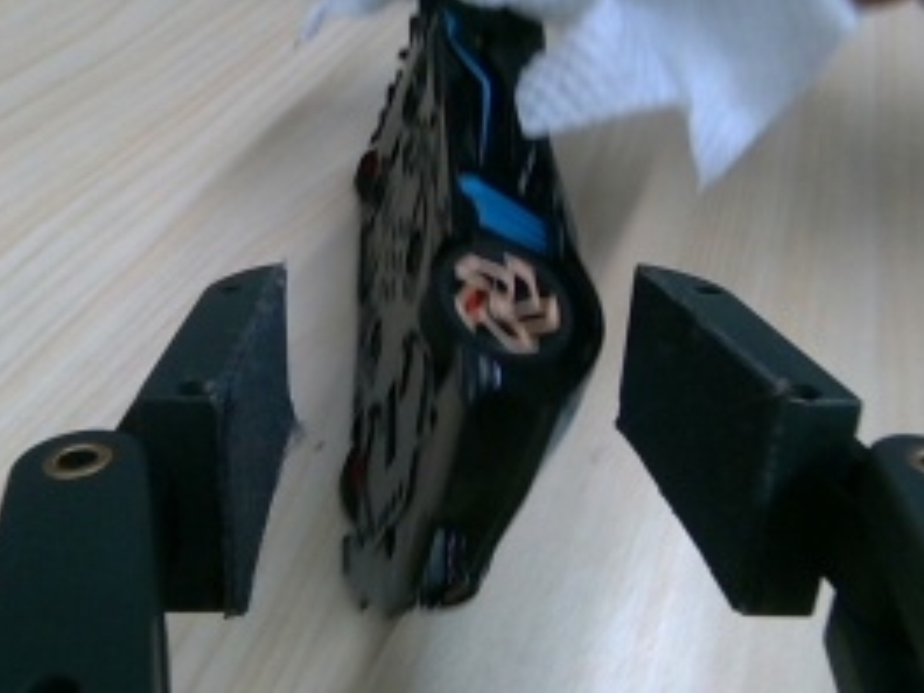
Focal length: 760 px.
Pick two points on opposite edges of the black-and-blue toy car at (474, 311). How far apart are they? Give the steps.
Actual span ≈ 11.4 cm
Endpoints: (461, 603), (489, 16)
Span in pixels = √((489 − 461)² + (603 − 16)²) = 588 px
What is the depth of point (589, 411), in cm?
18.0
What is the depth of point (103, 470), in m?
0.07
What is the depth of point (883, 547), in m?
0.06
